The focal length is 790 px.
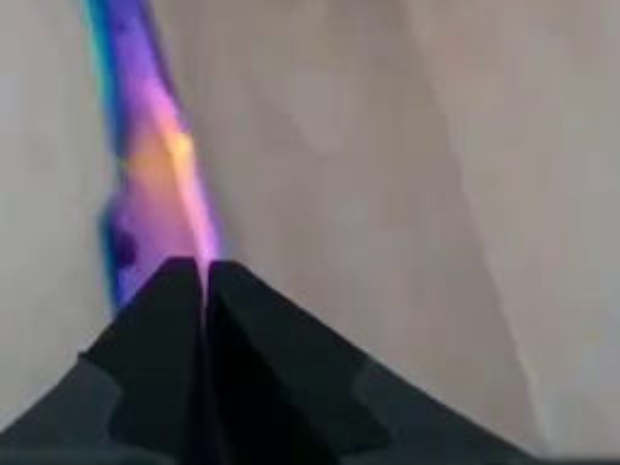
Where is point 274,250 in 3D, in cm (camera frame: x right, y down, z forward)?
(-0.7, 0.3, 13.9)

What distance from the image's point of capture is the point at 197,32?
0.146 m

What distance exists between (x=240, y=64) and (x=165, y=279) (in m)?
0.062

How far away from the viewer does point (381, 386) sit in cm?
7.4

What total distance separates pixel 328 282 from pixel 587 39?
0.067 m

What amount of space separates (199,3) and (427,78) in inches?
1.75

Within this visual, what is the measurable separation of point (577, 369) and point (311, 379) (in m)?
0.080

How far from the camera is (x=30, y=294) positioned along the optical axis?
0.130m

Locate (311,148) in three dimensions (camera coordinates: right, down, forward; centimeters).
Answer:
(0.0, -1.5, 14.4)

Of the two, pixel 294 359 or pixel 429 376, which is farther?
pixel 429 376

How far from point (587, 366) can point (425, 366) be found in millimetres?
26

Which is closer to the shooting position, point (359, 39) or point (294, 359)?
point (294, 359)

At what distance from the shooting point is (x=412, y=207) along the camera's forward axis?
14.4 centimetres

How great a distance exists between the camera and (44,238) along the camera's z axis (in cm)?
13.3

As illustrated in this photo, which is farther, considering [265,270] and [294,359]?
[265,270]

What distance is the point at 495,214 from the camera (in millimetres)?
146

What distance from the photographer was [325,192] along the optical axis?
0.142 meters

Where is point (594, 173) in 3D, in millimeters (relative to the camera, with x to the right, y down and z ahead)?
(48, -11, 150)

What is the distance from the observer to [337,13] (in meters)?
0.151

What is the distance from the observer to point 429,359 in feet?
0.453

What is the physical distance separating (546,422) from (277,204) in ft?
0.178
